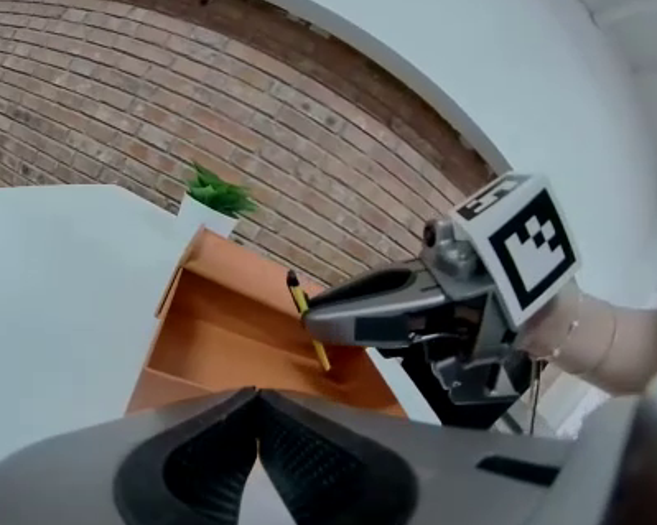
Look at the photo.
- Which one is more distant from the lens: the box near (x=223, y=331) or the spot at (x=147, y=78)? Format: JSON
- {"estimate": "spot at (x=147, y=78)"}
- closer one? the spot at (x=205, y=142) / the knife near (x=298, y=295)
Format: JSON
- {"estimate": "knife near (x=298, y=295)"}
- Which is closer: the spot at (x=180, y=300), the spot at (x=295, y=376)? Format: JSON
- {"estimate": "spot at (x=180, y=300)"}
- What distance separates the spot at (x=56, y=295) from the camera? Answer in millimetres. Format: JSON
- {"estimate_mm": 137}
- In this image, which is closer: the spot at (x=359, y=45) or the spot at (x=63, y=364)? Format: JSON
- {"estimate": "spot at (x=63, y=364)"}
